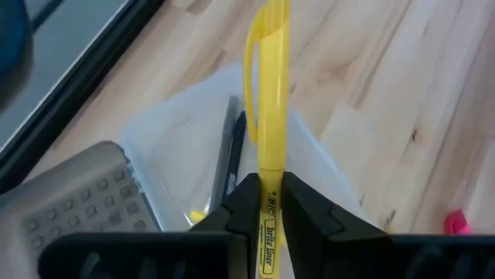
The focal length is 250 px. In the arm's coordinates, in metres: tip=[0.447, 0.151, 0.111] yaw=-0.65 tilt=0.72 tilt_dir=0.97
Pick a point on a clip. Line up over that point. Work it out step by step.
Clip: pixel (263, 31)
Going straight down, the gripper lands at: (272, 186)
Error right in the image ≈ -0.003 m
Error up in the image ≈ 0.042 m
Image right, in the arm's axes = (cos(yaw), sin(yaw)) = (cos(-0.65), sin(-0.65)) = (0.796, -0.605)
Image up, in the arm's axes = (-sin(yaw), cos(yaw)) = (0.605, 0.796)
Move = error right * image right + error up * image up = -0.003 * (0.796, -0.605) + 0.042 * (0.605, 0.796) = (0.023, 0.035) m
Target = tip + move = (0.447, 0.151) + (0.023, 0.035) = (0.470, 0.186) m
Length of the move = sqrt(0.023^2 + 0.035^2) = 0.042 m
Lined up before the move (within 0.02 m)? 0.042 >= 0.02, so no
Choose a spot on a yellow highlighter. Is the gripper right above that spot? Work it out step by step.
Yellow highlighter: pixel (271, 93)
Going straight down, the gripper lands at: (272, 186)
Error right in the image ≈ 0.000 m
Error up in the image ≈ 0.025 m
Image right, in the arm's axes = (cos(yaw), sin(yaw)) = (cos(-0.65), sin(-0.65)) = (0.796, -0.605)
Image up, in the arm's axes = (-sin(yaw), cos(yaw)) = (0.605, 0.796)
Move = error right * image right + error up * image up = 0.000 * (0.796, -0.605) + 0.025 * (0.605, 0.796) = (0.015, 0.020) m
Target = tip + move = (0.447, 0.151) + (0.015, 0.020) = (0.462, 0.171) m
Length of the move = sqrt(0.015^2 + 0.020^2) = 0.025 m
Lined up (within 0.02 m)? 0.025 >= 0.02, so no
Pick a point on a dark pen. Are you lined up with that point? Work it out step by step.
Dark pen: pixel (232, 147)
Going straight down, the gripper lands at: (272, 186)
Error right in the image ≈ -0.029 m
Error up in the image ≈ 0.051 m
Image right, in the arm's axes = (cos(yaw), sin(yaw)) = (cos(-0.65), sin(-0.65)) = (0.796, -0.605)
Image up, in the arm's axes = (-sin(yaw), cos(yaw)) = (0.605, 0.796)
Move = error right * image right + error up * image up = -0.029 * (0.796, -0.605) + 0.051 * (0.605, 0.796) = (0.008, 0.058) m
Target = tip + move = (0.447, 0.151) + (0.008, 0.058) = (0.455, 0.209) m
Length of the move = sqrt(0.008^2 + 0.058^2) = 0.059 m
Lined up (within 0.02 m)? 0.059 >= 0.02, so no
